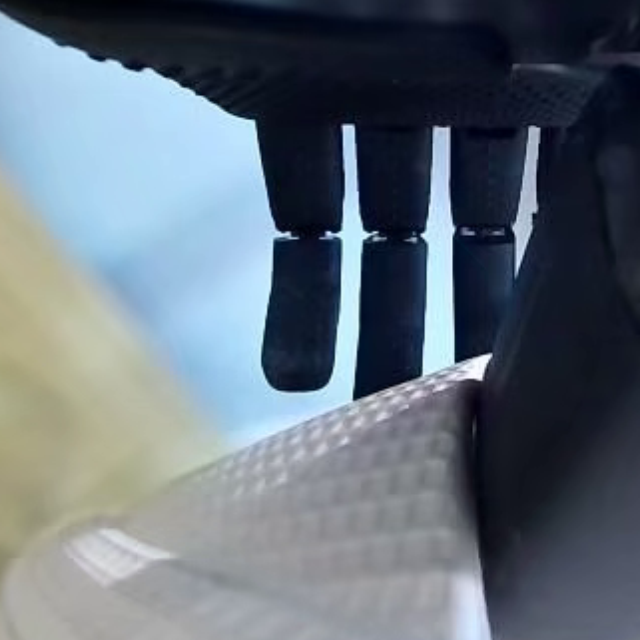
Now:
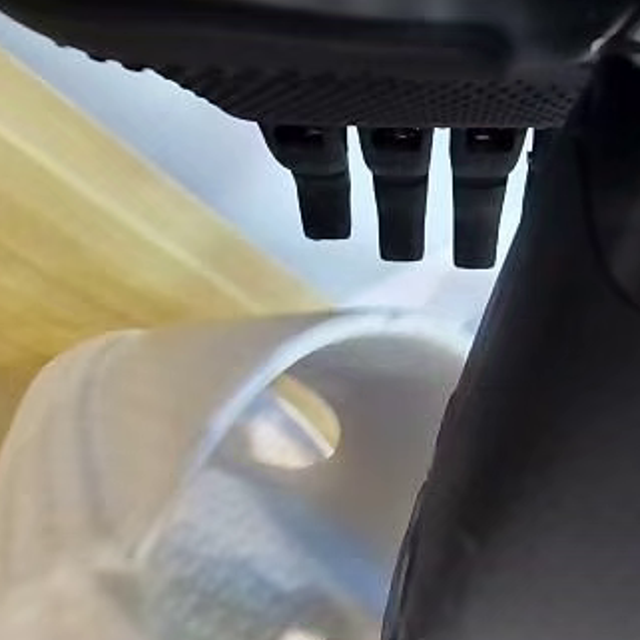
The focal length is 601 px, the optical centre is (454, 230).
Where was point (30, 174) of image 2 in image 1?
out of view
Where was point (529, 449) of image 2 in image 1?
on the gripper
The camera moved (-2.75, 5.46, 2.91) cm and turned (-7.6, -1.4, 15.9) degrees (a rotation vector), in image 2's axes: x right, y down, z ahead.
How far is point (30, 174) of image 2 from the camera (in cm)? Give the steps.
In image 1: out of view, so can't triangulate
Depth by eye ≈ 20.8 cm
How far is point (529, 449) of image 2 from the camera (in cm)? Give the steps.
In image 1: it moves with the camera, so can't triangulate
Depth by eye ≈ 6.8 cm
